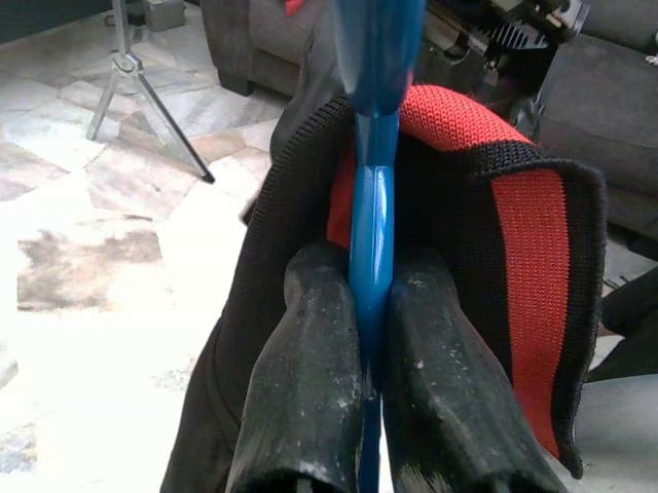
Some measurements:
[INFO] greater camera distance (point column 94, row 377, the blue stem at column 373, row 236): point column 94, row 377
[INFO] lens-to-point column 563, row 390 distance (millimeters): 95
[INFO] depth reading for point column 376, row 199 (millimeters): 75
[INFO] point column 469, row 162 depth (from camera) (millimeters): 80
